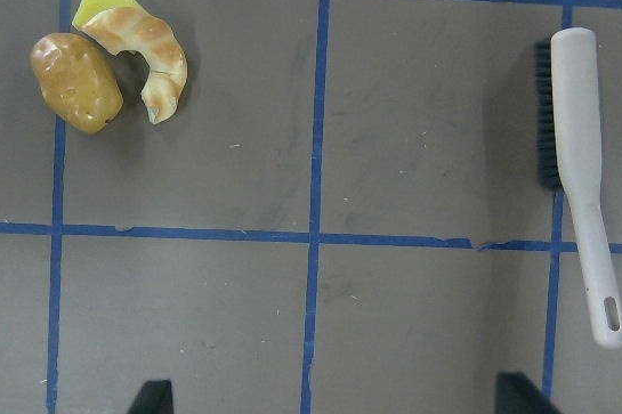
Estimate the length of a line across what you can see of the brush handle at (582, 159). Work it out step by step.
Real size ≈ 27.2 cm
Edge pixels: (568, 28), (602, 346)
Size in the image = √((602 − 568)² + (346 − 28)²) = 320 px
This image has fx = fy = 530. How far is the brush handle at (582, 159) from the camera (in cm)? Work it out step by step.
Distance from the camera = focal length × real size / size in the image = 530 × 27.2 / 320 = 45.0 cm
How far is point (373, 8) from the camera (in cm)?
49.8
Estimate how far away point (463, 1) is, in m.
0.500
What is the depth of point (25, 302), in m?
0.501
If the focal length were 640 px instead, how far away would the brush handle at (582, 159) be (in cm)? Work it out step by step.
Distance from the camera = focal length × real size / size in the image = 640 × 27.2 / 320 = 54.4 cm
